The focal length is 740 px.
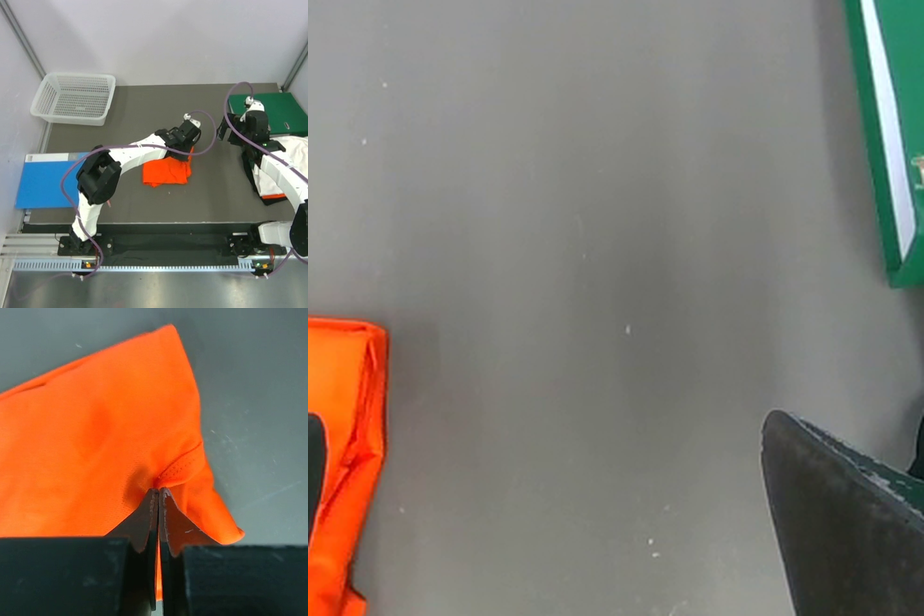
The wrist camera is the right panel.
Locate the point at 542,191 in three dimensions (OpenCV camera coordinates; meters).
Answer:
(-0.031, -0.049, 0.311)

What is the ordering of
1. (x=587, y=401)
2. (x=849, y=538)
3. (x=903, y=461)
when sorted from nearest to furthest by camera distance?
(x=849, y=538) → (x=903, y=461) → (x=587, y=401)

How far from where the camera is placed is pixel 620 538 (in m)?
0.288

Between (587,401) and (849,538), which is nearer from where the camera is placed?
(849,538)

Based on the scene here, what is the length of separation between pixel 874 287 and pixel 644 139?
0.351 ft

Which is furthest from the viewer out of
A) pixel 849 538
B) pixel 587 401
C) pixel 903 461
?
pixel 587 401

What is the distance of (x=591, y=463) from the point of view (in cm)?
29.4

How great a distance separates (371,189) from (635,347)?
0.143m

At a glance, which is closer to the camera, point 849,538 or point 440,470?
point 849,538

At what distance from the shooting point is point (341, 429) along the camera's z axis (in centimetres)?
28.9

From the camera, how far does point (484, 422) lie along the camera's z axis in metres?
0.306

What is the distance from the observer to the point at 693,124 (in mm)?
299

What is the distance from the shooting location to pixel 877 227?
11.01 inches

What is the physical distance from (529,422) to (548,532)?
4.5 centimetres

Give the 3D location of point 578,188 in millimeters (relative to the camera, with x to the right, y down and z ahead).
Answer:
(-16, -50, 307)

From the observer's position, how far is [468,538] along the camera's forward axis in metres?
0.302

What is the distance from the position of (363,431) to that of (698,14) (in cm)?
22.0

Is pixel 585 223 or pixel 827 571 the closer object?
pixel 827 571

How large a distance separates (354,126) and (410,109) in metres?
0.030

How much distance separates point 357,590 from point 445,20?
259 millimetres

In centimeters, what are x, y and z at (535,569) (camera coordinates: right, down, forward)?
(-3.3, 10.7, 29.5)

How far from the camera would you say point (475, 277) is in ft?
1.030

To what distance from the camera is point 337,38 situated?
1.125 ft
